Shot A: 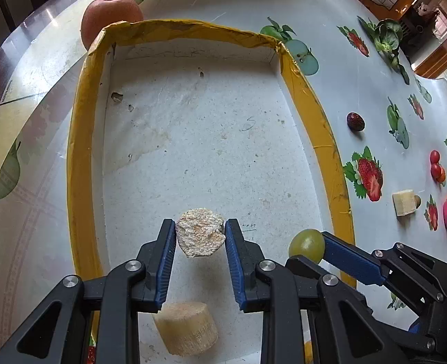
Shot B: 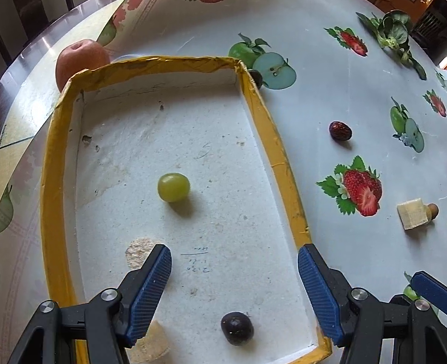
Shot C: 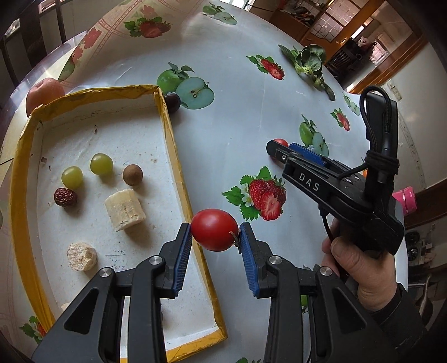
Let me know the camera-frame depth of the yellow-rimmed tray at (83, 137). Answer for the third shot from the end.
4.3 inches.
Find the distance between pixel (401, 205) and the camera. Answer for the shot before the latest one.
8.6 inches.
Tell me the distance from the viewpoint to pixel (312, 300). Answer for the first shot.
2.7 inches.
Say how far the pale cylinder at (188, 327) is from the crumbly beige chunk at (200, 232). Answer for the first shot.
2.3 inches.
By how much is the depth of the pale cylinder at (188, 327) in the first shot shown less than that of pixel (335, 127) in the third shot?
9.0 inches.
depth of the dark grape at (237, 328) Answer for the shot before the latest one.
5.6 inches.
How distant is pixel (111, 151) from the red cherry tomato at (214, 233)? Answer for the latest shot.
6.1 inches.
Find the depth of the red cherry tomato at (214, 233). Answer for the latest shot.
4.3 inches.
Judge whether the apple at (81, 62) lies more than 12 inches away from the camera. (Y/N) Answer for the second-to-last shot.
N.
